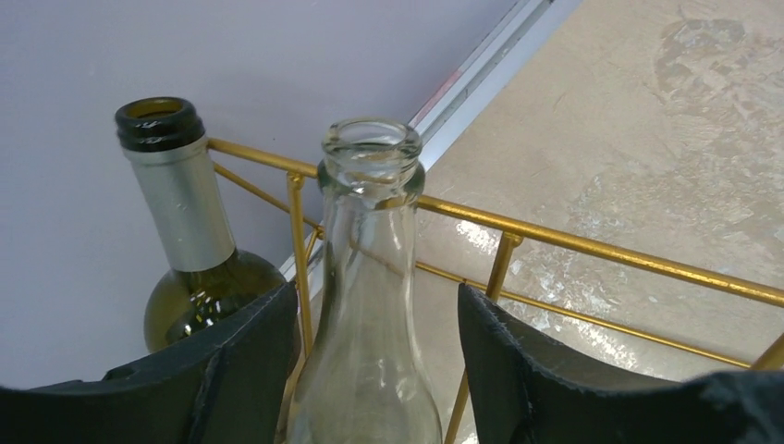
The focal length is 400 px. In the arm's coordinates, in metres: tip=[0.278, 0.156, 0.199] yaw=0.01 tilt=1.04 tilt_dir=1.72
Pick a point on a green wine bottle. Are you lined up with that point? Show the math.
Green wine bottle: pixel (180, 203)
Spot straight below the gripper: (376, 290)
Offset right in the picture ≈ -0.071 m
Offset up in the picture ≈ 0.032 m
Picture right, in the arm's axes = (cos(yaw), sin(yaw)) = (cos(0.01), sin(0.01)) = (1.000, 0.010)
Picture up, in the arm's axes = (-sin(yaw), cos(yaw)) = (-0.010, 1.000)
Move = offset right × picture right + offset up × picture up = -0.071 × (1.000, 0.010) + 0.032 × (-0.010, 1.000) = (-0.071, 0.031) m
Target = tip + move = (0.278, 0.156) + (-0.071, 0.031) = (0.207, 0.187) m
Distance to move = √((-0.071)² + 0.031²) = 0.077 m
Lined up (within 0.02 m)? 0.077 ≥ 0.02, so no
